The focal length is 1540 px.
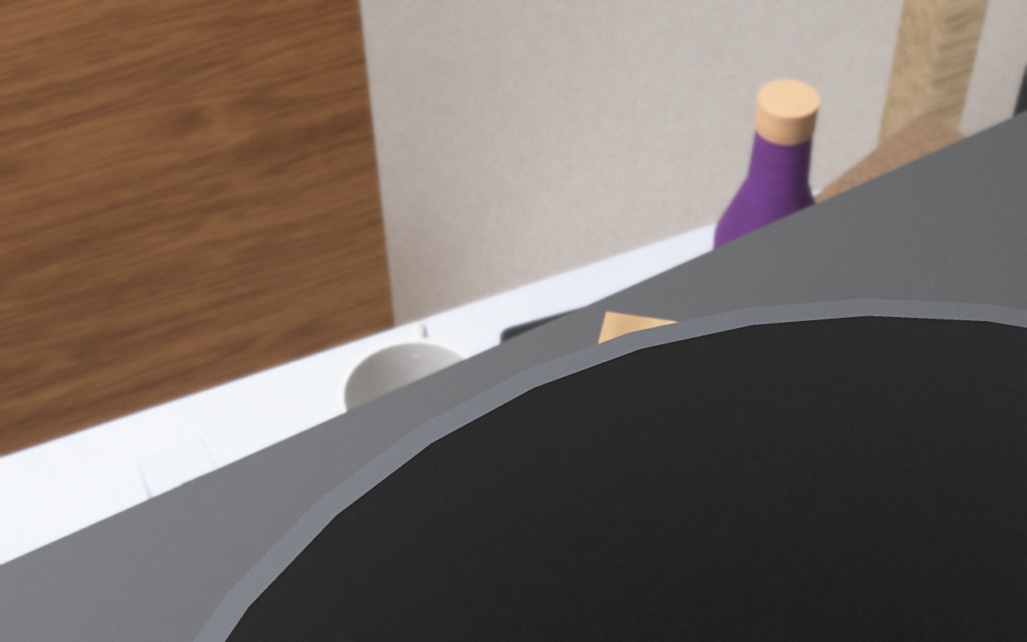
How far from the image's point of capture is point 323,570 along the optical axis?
0.561ft

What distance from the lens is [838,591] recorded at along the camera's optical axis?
0.745 feet

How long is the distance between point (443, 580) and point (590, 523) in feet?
0.074

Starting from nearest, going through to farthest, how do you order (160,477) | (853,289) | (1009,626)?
(1009,626)
(853,289)
(160,477)

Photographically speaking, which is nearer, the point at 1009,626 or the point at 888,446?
the point at 888,446

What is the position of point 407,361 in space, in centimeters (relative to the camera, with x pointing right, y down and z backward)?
(-5.9, 2.3, -86.4)

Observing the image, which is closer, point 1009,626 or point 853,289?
point 1009,626

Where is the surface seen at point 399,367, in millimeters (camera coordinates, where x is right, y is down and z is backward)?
(-64, 26, -866)

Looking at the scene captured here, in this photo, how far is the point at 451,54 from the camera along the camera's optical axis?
2.562m

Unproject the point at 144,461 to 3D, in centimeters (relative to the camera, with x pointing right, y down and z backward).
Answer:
(-20.3, 7.7, -84.8)

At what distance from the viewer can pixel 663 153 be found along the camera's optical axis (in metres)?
2.369

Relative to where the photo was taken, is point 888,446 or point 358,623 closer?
point 358,623

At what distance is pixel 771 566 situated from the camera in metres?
0.222

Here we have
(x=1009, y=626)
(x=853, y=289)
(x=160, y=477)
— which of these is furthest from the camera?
(x=160, y=477)

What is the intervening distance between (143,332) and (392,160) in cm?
82.3

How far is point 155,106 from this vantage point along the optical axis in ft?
4.718

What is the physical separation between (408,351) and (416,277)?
52.56 inches

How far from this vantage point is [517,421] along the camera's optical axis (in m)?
0.183

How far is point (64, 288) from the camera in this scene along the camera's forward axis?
5.034ft

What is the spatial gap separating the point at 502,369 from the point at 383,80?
7.376 feet

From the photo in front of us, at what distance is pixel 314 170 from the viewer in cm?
156.9

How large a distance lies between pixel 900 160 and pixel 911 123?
39 millimetres

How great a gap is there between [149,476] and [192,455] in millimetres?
26
